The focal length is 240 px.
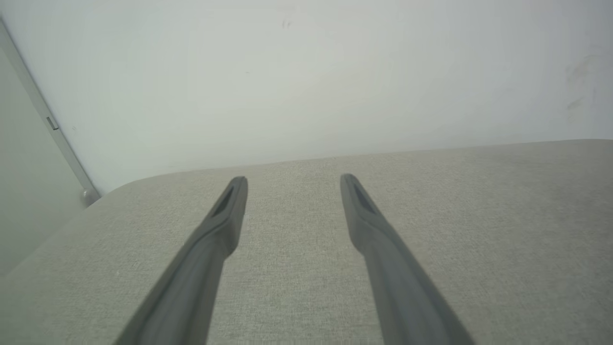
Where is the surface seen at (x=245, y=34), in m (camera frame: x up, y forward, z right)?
(0.295, 0.523, -0.138)

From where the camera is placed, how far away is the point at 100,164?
68.5 cm

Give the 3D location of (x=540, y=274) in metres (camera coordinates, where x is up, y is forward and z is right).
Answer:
(-0.099, 0.200, 0.211)

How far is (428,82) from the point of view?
56.9cm

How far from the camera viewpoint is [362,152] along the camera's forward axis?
657 millimetres

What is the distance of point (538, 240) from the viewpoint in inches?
9.04

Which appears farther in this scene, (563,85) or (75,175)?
(75,175)

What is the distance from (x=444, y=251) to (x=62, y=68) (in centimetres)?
88.3

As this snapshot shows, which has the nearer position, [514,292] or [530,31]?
[514,292]

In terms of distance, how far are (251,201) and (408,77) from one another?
18.80 inches

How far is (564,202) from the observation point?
0.895ft

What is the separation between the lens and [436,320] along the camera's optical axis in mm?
50

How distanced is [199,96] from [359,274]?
56.3 cm

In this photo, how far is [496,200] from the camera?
29.0 cm

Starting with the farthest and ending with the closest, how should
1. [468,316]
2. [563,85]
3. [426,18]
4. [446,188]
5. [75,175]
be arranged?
[75,175]
[563,85]
[426,18]
[446,188]
[468,316]

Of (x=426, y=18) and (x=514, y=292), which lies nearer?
(x=514, y=292)

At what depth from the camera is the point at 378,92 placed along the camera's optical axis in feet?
1.91

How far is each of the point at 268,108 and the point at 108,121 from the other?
44.7cm

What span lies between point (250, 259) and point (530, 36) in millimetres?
762

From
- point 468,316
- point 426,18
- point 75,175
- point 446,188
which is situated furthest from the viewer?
point 75,175

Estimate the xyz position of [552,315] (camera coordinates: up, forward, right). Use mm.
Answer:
(-120, 171, 195)

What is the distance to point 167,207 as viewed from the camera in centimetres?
35.7

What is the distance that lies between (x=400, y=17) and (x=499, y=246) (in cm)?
49.2
